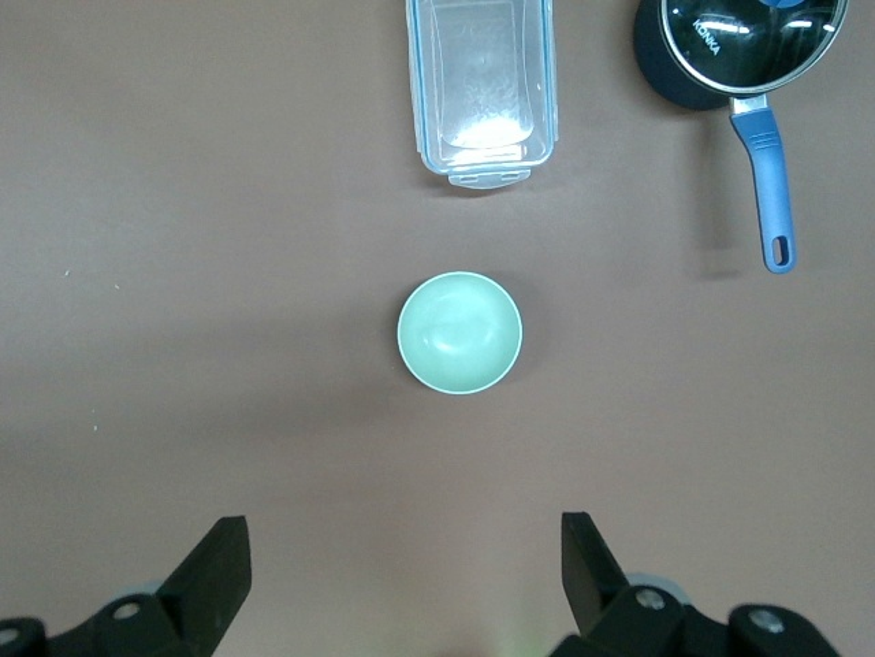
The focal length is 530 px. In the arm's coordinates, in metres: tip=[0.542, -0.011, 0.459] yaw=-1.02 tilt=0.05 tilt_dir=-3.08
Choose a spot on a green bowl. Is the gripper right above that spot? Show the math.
Green bowl: at (460, 325)
Where the gripper would land: (436, 322)
Gap right in the image ≈ 0.027 m
Gap up in the image ≈ -0.004 m
Image right, in the arm's axes = (cos(yaw), sin(yaw)) = (cos(-1.02), sin(-1.02)) = (0.523, -0.852)
Image up, in the arm's axes = (-sin(yaw), cos(yaw)) = (0.852, 0.523)
Move = gap right * image right + gap up * image up = 0.027 * (0.523, -0.852) + (-0.004) * (0.852, 0.523) = (0.011, -0.025) m
New position = tip + move = (0.542, -0.011) + (0.011, -0.025) = (0.553, -0.036) m
Distance to move = sqrt(0.011^2 + (-0.025)^2) = 0.027 m
Lined up (within 0.02 m)? 0.027 >= 0.02, so no
